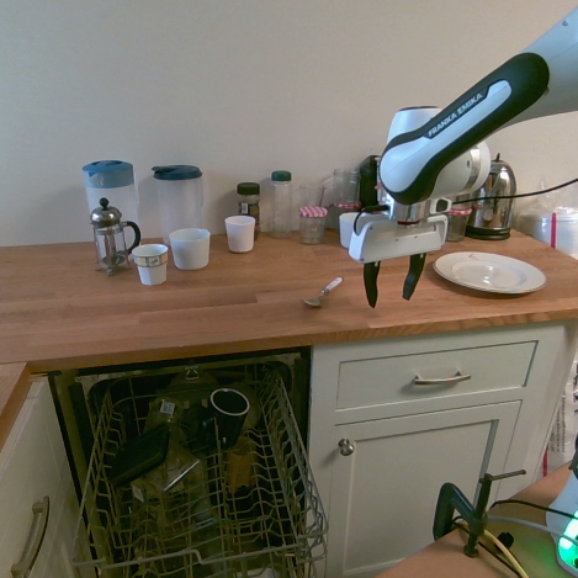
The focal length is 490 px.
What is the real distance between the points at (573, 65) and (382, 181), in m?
0.262
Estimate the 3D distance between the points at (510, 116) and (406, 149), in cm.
14.0
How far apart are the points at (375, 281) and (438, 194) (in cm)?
22.3
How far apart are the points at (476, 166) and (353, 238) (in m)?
0.223
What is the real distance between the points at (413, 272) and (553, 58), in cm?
44.6
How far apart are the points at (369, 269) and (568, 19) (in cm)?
45.5
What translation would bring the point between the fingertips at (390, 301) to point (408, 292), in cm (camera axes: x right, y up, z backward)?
3.8, 1.6, -0.9
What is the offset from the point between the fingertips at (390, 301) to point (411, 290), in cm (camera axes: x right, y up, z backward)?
4.0, 2.1, -0.1
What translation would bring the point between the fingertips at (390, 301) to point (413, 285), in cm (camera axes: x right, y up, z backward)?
4.3, 3.1, 0.5
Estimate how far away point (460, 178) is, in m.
0.714
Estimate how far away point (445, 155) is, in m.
0.644
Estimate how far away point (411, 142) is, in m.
0.678
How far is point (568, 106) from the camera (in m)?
0.573
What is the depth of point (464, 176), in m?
0.717
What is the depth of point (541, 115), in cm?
58.5
